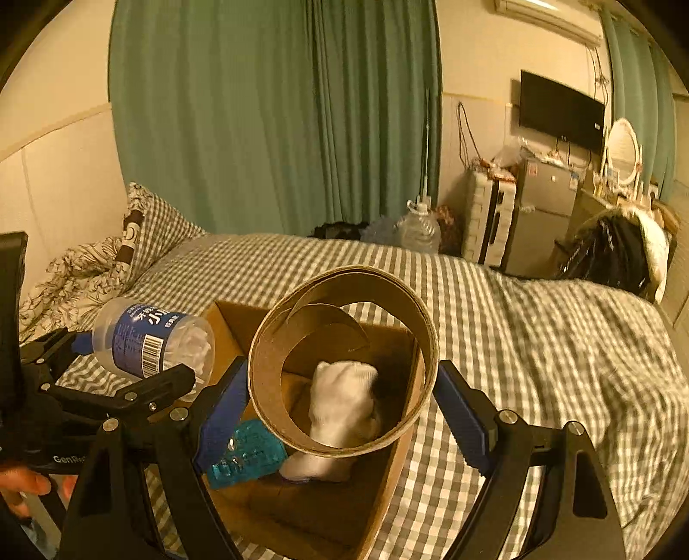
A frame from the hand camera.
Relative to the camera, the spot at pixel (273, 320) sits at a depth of 0.12 m.
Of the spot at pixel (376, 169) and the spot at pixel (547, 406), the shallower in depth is the spot at pixel (547, 406).
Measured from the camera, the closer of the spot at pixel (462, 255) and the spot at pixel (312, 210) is the spot at pixel (462, 255).
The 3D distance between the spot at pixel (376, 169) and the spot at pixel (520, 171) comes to 1.10 m.
